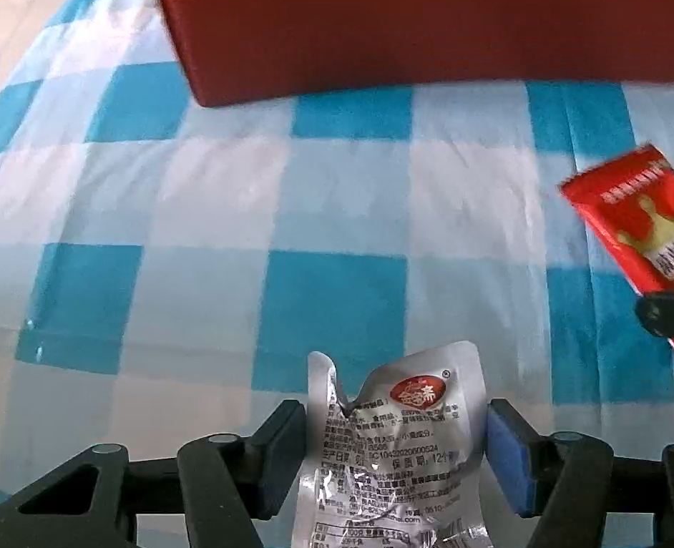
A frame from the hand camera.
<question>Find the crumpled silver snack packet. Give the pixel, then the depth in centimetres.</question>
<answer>column 393, row 452, 14 centimetres</answer>
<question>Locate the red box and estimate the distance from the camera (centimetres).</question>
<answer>column 456, row 30, 21 centimetres</answer>
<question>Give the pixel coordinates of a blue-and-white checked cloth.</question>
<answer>column 185, row 209</answer>
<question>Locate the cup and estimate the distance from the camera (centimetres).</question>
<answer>I'd need a view that shows the cup, and this one doesn't.</answer>
